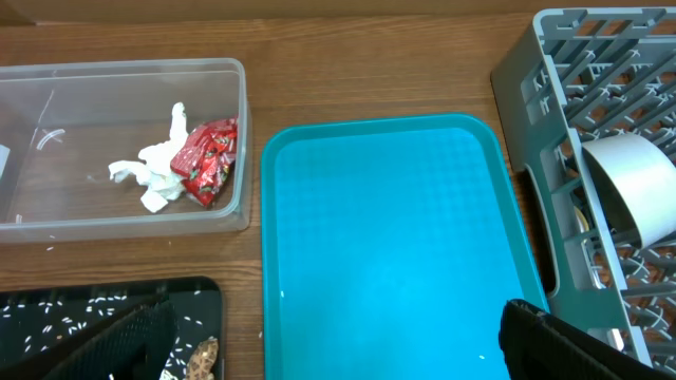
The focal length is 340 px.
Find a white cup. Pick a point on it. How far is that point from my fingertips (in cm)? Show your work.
Where the fingertips would meet: pixel (335, 312), depth ≈ 9.5 cm
White cup: pixel (632, 170), depth ≈ 30.2 cm
Forward = object depth - fingertip depth = 30.2 - 9.5 = 20.7 cm
Right of the fingertips ≈ 26.2 cm
Down from the fingertips ≈ -5.2 cm
Distance = √(forward² + right² + down²) = √(20.7² + 26.2² + (-5.2)²) = 33.8 cm
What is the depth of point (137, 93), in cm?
40.8
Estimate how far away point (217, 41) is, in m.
0.518
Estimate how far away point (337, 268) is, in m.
0.393
